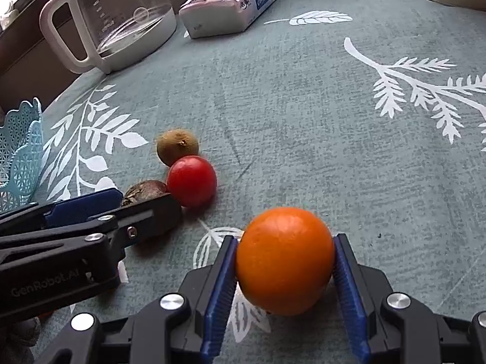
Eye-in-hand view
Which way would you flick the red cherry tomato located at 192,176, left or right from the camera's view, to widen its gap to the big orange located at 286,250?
Left.
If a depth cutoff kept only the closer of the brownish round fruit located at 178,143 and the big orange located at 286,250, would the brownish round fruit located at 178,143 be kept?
No.
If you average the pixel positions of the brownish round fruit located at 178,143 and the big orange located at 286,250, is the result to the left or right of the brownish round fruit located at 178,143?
Right.
